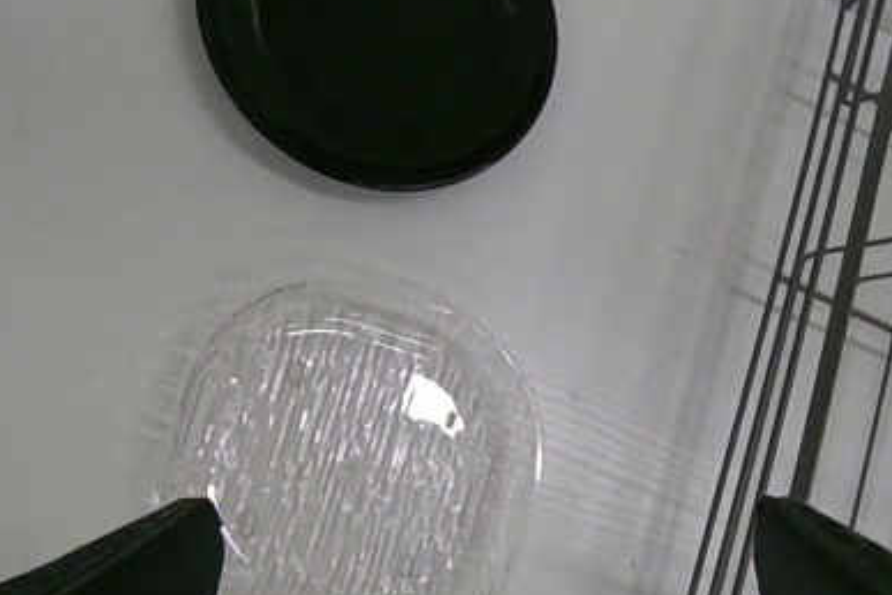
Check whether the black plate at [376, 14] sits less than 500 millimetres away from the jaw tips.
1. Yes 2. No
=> 1.
